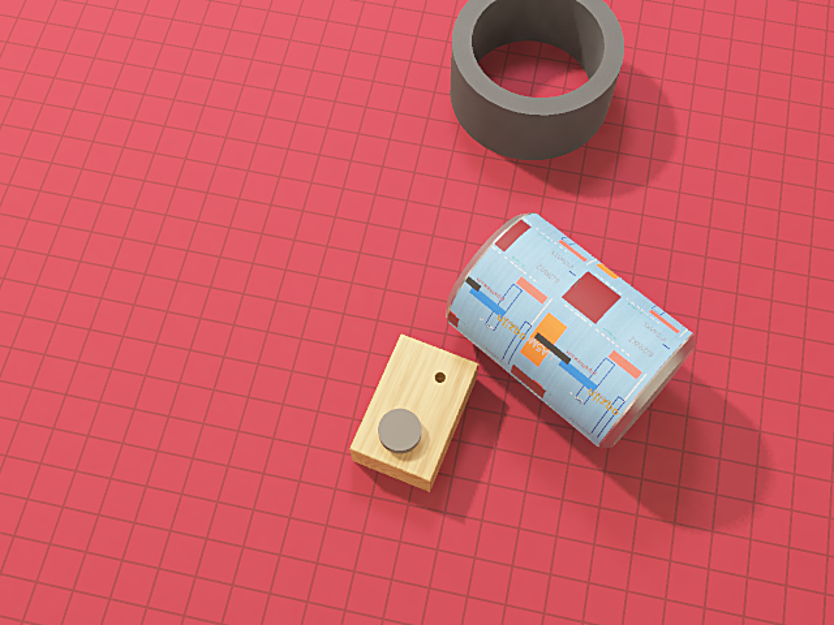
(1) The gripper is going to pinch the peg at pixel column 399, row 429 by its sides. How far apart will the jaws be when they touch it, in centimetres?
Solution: About 2.2 cm.
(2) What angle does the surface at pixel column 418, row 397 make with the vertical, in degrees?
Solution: About 90 degrees.
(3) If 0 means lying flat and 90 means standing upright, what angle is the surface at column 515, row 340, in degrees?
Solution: About 56 degrees.
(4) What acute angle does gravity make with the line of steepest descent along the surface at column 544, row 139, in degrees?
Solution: About 0 degrees.
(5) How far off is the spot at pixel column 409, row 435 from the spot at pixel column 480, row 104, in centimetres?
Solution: About 19.5 cm.
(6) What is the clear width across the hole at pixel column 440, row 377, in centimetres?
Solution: About 0.6 cm.
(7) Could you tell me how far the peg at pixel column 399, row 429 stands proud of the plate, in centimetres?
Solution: About 0.6 cm.
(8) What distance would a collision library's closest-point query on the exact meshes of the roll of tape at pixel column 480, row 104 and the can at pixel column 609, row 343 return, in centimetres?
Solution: About 6.2 cm.
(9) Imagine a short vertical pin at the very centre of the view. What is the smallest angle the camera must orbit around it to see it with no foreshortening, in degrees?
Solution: About 67 degrees.
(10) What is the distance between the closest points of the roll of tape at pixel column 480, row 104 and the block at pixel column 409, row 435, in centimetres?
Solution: About 13.8 cm.
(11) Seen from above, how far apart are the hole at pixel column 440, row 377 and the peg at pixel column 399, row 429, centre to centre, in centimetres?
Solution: About 3.6 cm.
